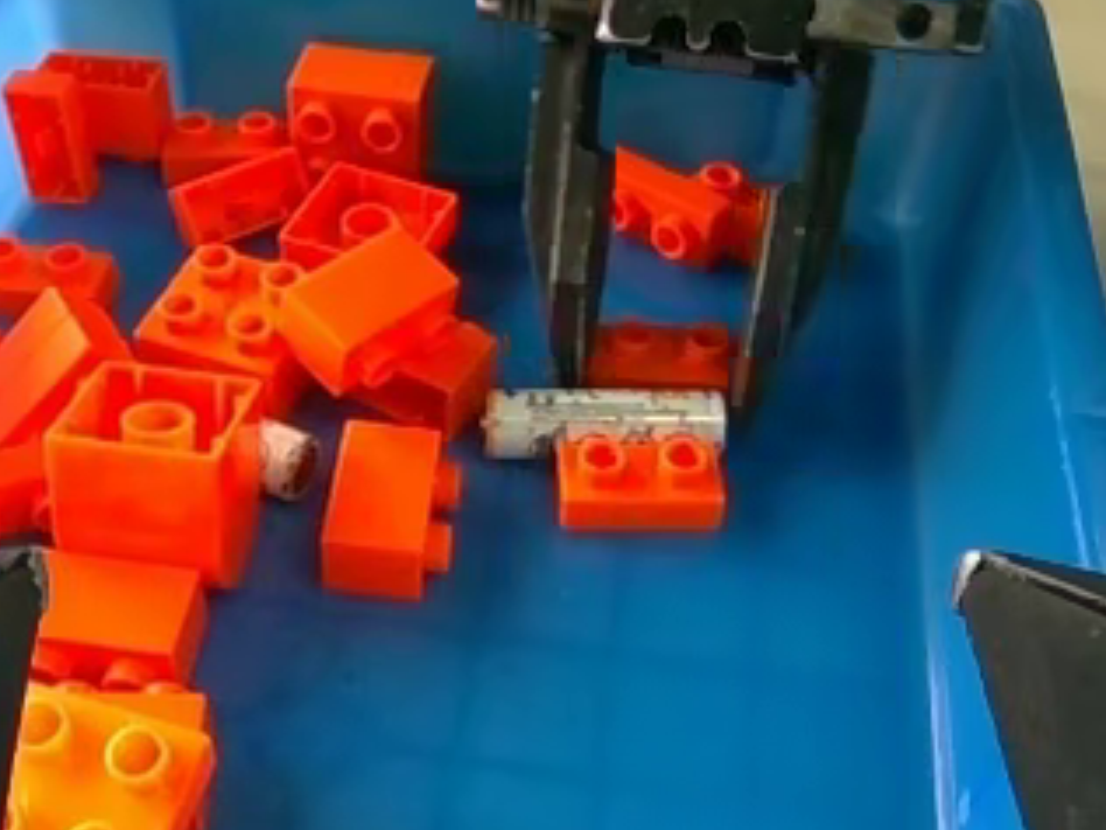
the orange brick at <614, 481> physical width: 1.7 cm.
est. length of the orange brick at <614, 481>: 3.0 cm.
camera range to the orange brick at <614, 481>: 24.8 cm.
